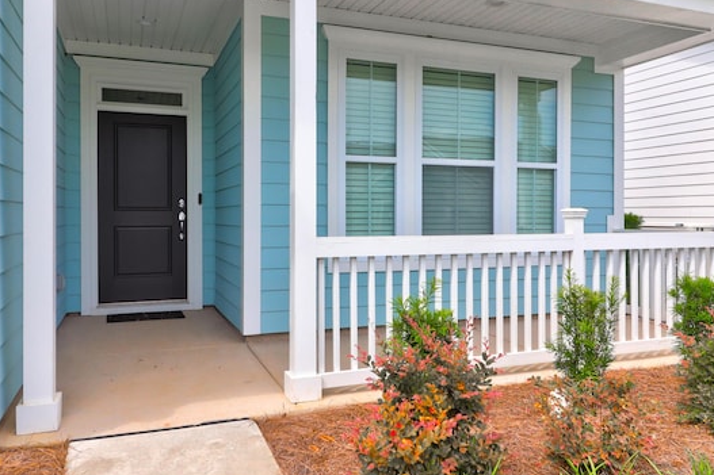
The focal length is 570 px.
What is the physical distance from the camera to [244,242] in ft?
14.3

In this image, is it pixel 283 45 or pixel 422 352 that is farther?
pixel 283 45

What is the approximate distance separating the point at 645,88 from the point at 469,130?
4783 millimetres

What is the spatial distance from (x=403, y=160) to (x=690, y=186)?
5008 millimetres

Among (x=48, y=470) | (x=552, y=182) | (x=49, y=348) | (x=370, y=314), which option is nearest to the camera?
(x=48, y=470)

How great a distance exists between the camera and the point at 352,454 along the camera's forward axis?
2.35 meters

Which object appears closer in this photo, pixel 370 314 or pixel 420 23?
pixel 370 314

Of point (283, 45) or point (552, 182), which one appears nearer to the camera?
point (283, 45)

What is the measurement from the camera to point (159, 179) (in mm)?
5400

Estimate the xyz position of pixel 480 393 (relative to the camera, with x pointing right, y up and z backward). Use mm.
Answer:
(400, -505, -1879)

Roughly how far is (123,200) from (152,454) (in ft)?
11.5

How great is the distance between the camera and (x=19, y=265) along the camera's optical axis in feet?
9.84

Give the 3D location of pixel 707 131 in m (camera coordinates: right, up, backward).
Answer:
(4.54, 1.37, -7.38)

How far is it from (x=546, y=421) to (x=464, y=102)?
133 inches

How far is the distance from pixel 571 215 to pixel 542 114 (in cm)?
190

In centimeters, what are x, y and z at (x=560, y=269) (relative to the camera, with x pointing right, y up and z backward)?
(185, -29, -522)

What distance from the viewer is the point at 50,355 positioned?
102 inches

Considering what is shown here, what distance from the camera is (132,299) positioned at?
17.6ft

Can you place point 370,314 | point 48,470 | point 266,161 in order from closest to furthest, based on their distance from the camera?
point 48,470
point 370,314
point 266,161

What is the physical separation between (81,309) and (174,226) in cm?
108

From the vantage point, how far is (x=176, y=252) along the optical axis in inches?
215

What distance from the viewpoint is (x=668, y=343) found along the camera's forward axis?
4029 millimetres

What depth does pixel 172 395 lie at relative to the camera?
10.0 ft
